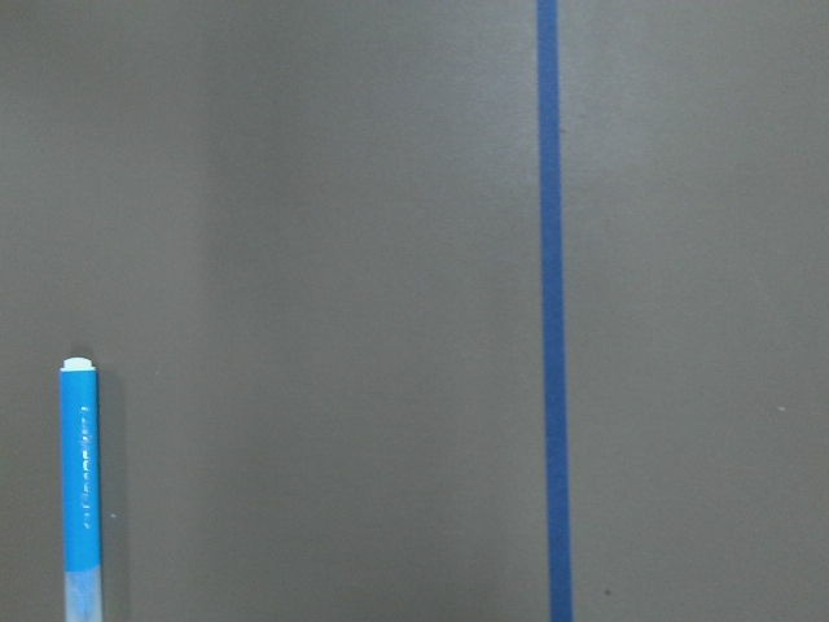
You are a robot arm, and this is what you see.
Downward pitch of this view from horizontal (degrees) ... 83 degrees
